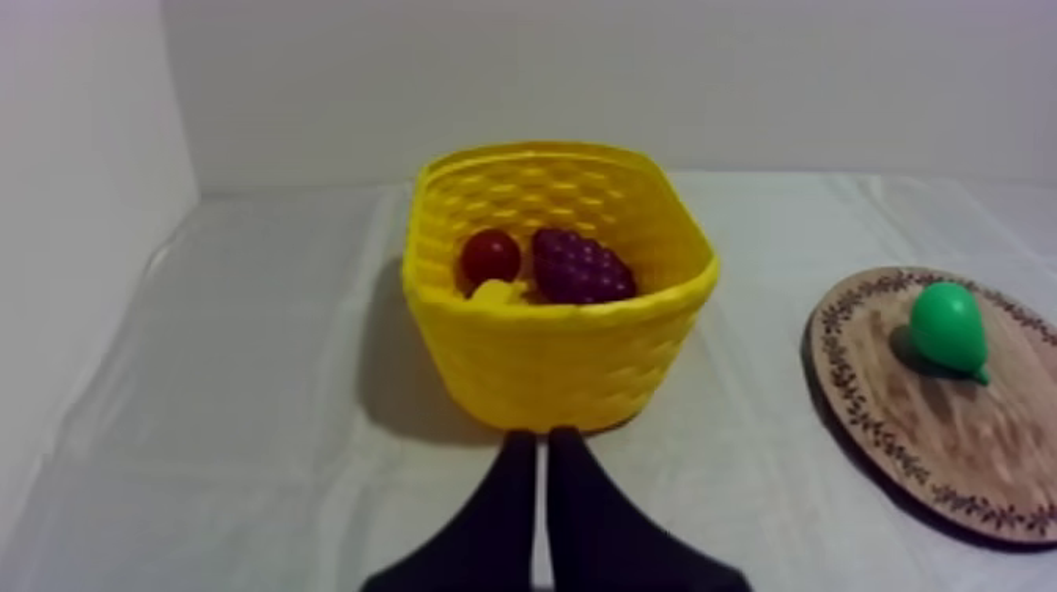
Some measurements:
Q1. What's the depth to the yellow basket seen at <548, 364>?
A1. 32.9 centimeters.

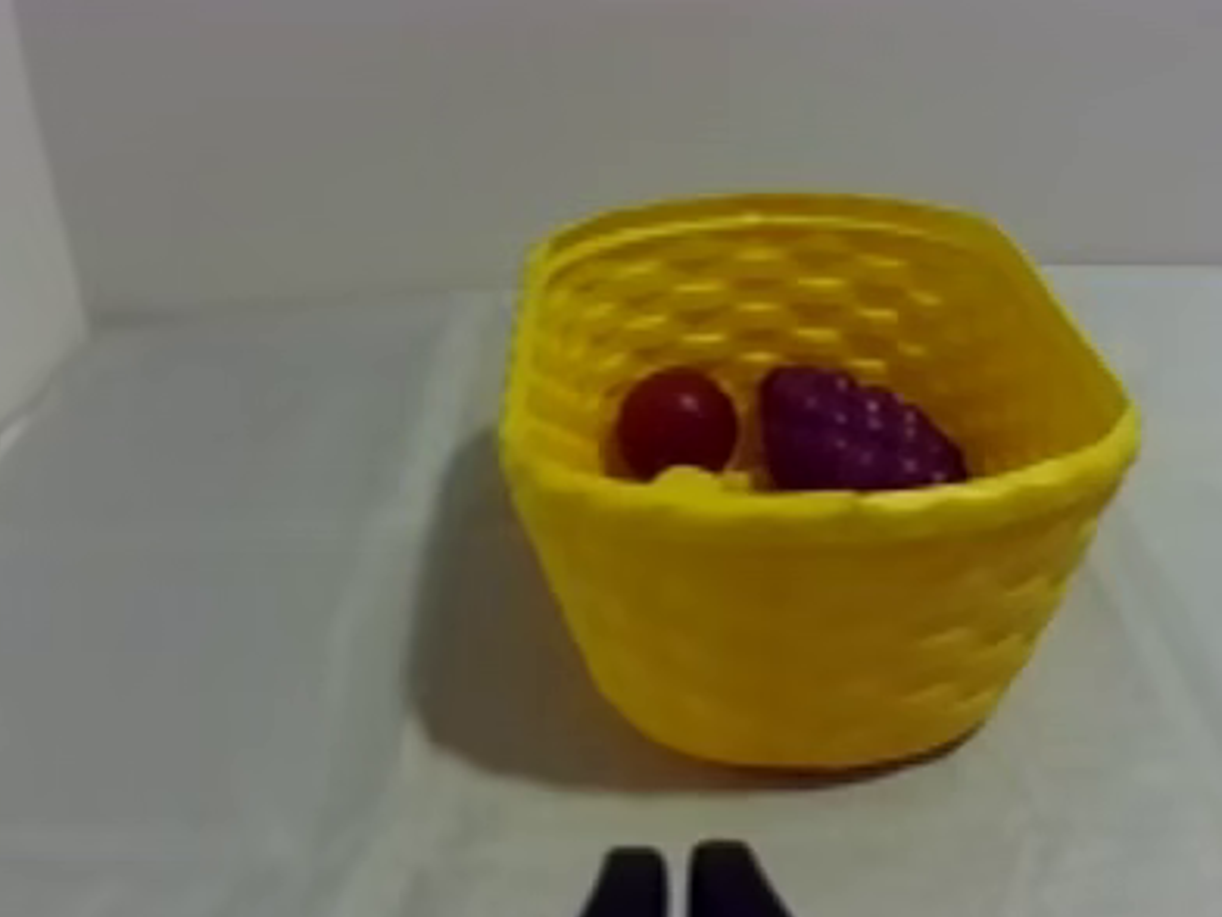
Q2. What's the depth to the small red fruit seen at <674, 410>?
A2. 48.5 centimeters.

